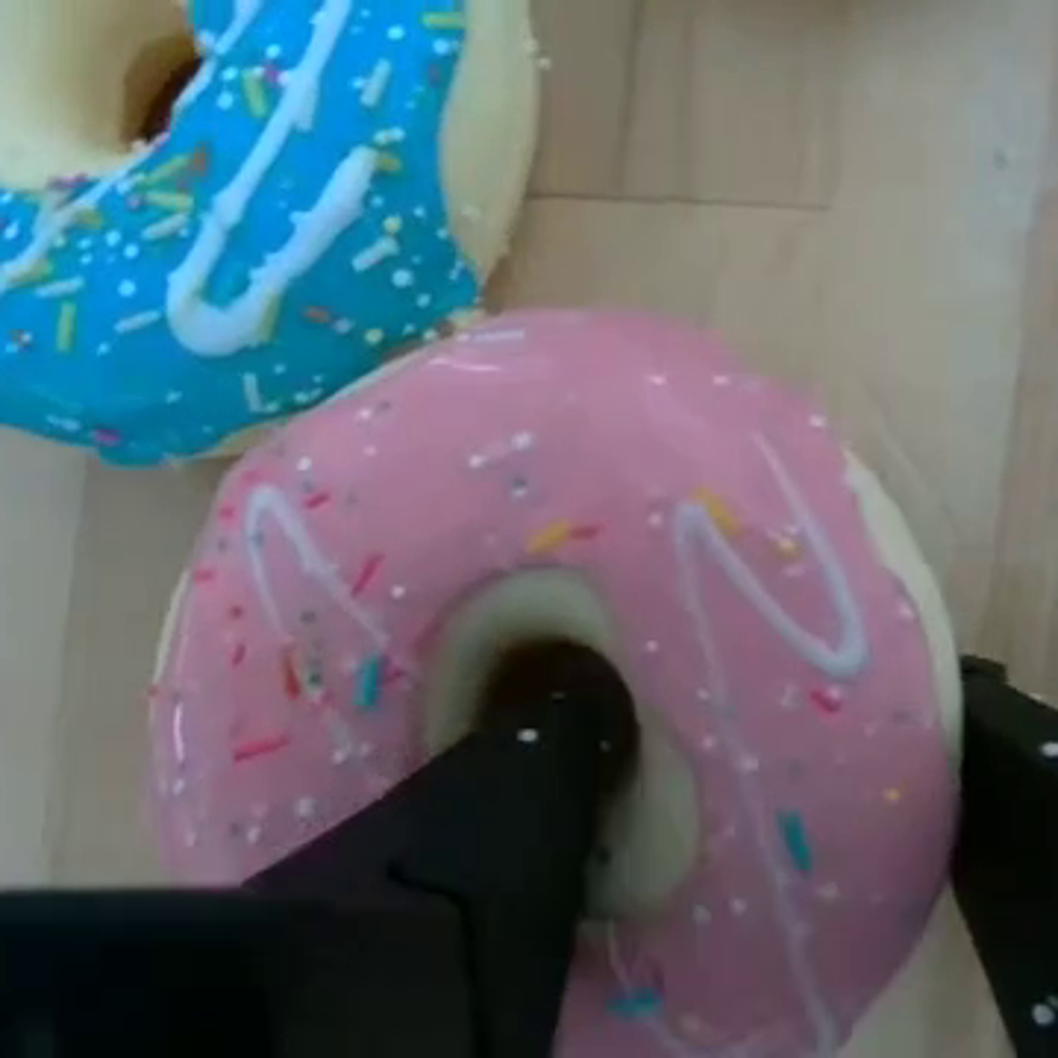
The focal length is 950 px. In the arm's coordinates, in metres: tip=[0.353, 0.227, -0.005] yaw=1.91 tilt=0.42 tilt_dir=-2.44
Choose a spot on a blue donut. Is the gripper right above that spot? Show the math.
Blue donut: at (166, 204)
Spot straight below the gripper: (761, 694)
Offset right in the image ~ -0.054 m
Offset up in the image ~ 0.050 m
Image right, in the arm's axes = (cos(yaw), sin(yaw)) = (cos(1.91), sin(1.91)) = (-0.333, 0.943)
Image up, in the arm's axes = (-sin(yaw), cos(yaw)) = (-0.943, -0.333)
Move = offset right * image right + offset up * image up = -0.054 * (-0.333, 0.943) + 0.050 * (-0.943, -0.333) = (-0.029, -0.068) m
Goal = tip + move = (0.353, 0.227) + (-0.029, -0.068) = (0.324, 0.159) m
Length of the move = sqrt((-0.029)**2 + (-0.068)**2) = 0.074 m
Lined up (within 0.02 m)? 0.074 >= 0.02, so no
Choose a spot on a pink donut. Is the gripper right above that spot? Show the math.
Pink donut: at (577, 662)
Spot straight below the gripper: (761, 694)
Offset right in the image ~ -0.016 m
Offset up in the image ~ 0.007 m
Image right, in the arm's axes = (cos(yaw), sin(yaw)) = (cos(1.91), sin(1.91)) = (-0.333, 0.943)
Image up, in the arm's axes = (-sin(yaw), cos(yaw)) = (-0.943, -0.333)
Move = offset right * image right + offset up * image up = -0.016 * (-0.333, 0.943) + 0.007 * (-0.943, -0.333) = (-0.001, -0.017) m
Goal = tip + move = (0.353, 0.227) + (-0.001, -0.017) = (0.352, 0.210) m
Length of the move = sqrt((-0.001)**2 + (-0.017)**2) = 0.017 m
Lined up (within 0.02 m)? 0.017 < 0.02, so yes
